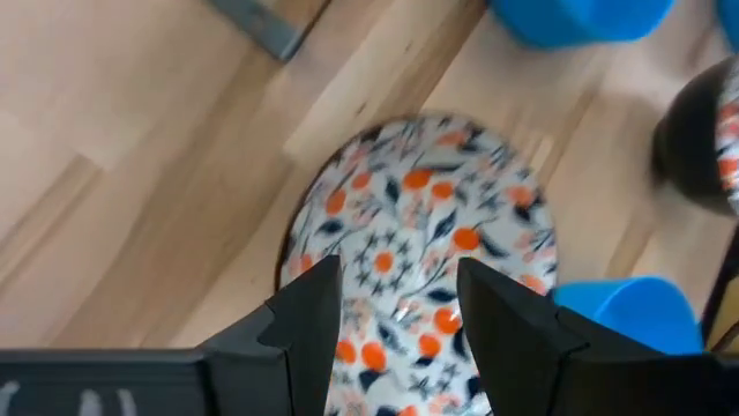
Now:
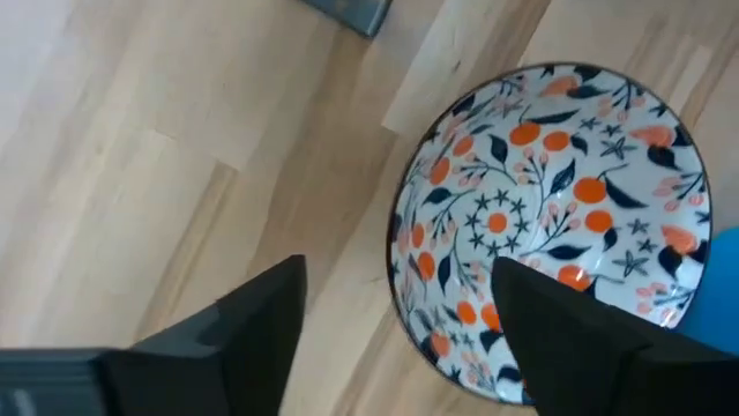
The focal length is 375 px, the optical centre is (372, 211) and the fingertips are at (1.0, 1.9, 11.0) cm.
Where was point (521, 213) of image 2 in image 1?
[406, 255]
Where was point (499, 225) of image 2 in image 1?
[385, 265]
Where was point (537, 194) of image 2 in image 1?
[421, 238]
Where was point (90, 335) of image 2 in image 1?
out of view
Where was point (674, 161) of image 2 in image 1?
[533, 218]
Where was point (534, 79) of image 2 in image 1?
[432, 126]
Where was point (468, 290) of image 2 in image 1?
[350, 328]
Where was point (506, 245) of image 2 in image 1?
[390, 285]
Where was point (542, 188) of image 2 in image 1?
[426, 233]
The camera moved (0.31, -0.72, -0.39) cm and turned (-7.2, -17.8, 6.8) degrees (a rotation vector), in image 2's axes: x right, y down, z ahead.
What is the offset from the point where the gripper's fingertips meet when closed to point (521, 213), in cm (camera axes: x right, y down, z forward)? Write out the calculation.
Same point in image 1: (406, 255)
Lens distortion: small
Corrected for the turn = (406, 255) rotated by (7.2, 17.8, -6.8) degrees = (533, 197)
Disparity in y = 197 − 213 = -16 px
Pixels from centre = 197 − 211 = -14 px
Depth = (focal length × move down − pixels from centre × move ahead) / disparity = (375 × (-0.72) − (-14) × (-0.39)) / (-16) = (-270 − 5.46) / (-16) = -275.46 / (-16) = 17.2 cm
Right of the camera = (x − centre x) × depth / focal length = (521 − 372) × 17.2 / 375 = 6.8 cm
Down from the camera = (y − centre y) × depth / focal length = (213 − 211) × 17.2 / 375 = 0.1 cm
Offset = (right, down, depth) − fingertips = (6.8, 0.1, 17.2) − (1.0, 1.9, 11.0) = (5.8, -1.8, 6.2) cm
Between the fingers? no
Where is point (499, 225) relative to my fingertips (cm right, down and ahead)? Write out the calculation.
Same point in image 1: (385, 265)
Lens distortion: small
Corrected for the turn = (385, 265) rotated by (7.2, 17.8, -6.8) degrees = (510, 210)
Disparity in y = 210 − 225 = -15 px
Pixels from centre = 210 − 211 = -1 px
Depth = (focal length × move down − pixels from centre × move ahead) / disparity = (375 × (-0.72) − (-1) × (-0.39)) / (-15) = (-270 − 0.39) / (-15) = -270.39 / (-15) = 18.0 cm
Right of the camera = (x − centre x) × depth / focal length = (499 − 372) × 18.0 / 375 = 6.1 cm
Down from the camera = (y − centre y) × depth / focal length = (225 − 211) × 18.0 / 375 = 0.7 cm
Offset = (right, down, depth) − fingertips = (6.1, 0.7, 18.0) − (1.0, 1.9, 11.0) = (5.1, -1.2, 7.0) cm
Between the fingers? no
